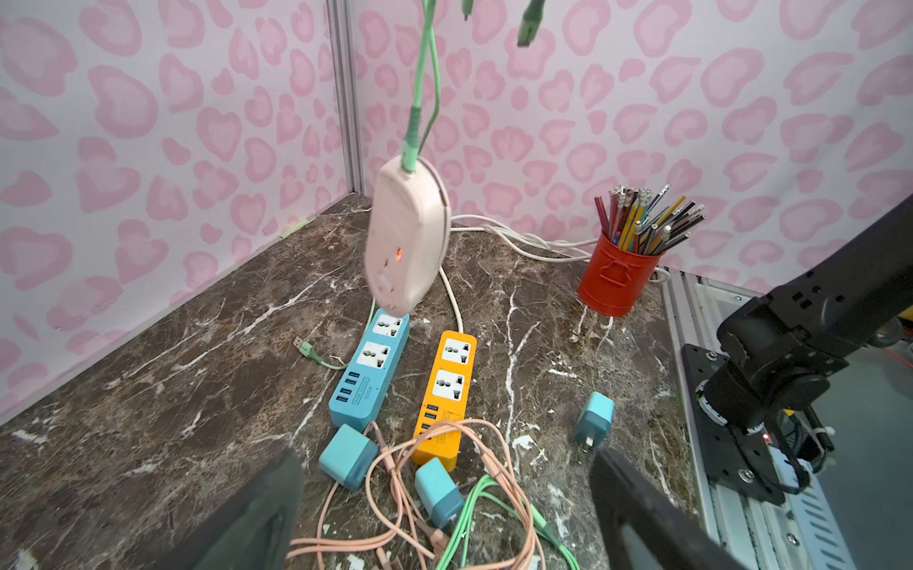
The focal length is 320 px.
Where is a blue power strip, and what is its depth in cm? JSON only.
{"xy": [359, 394], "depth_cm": 36.5}
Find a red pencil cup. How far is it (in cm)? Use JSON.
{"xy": [619, 271], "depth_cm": 49.2}
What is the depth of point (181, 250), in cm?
49.8
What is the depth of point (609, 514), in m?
0.087
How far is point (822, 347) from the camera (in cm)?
28.4
